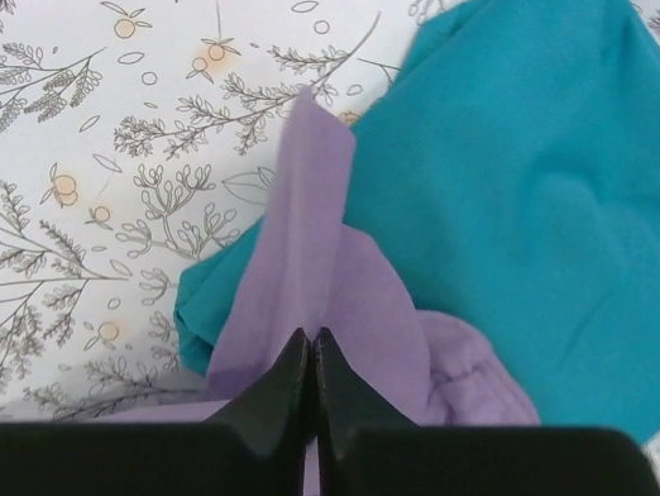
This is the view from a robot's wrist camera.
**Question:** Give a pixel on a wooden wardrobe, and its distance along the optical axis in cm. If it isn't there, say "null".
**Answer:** null

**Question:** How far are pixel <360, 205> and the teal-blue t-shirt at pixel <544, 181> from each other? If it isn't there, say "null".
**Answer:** About 7.7 centimeters.

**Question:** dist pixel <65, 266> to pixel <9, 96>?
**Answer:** About 7.7 centimeters.

